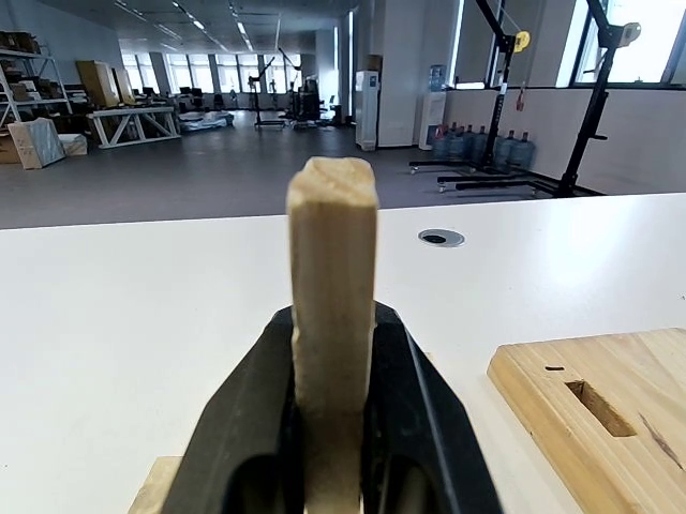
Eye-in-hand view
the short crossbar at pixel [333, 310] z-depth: 5.5 centimetres
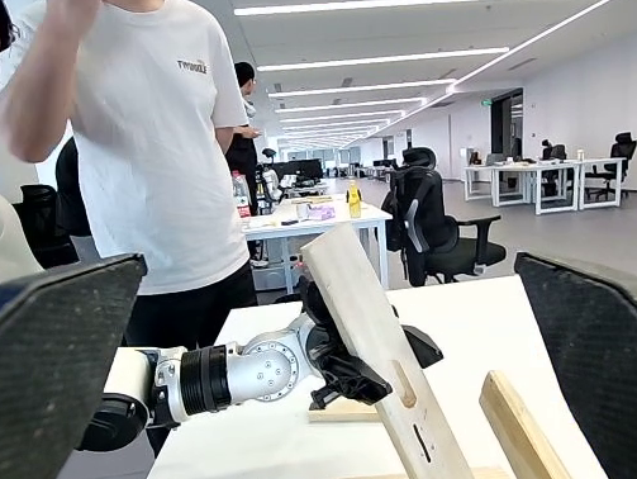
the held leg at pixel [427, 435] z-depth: 25.8 centimetres
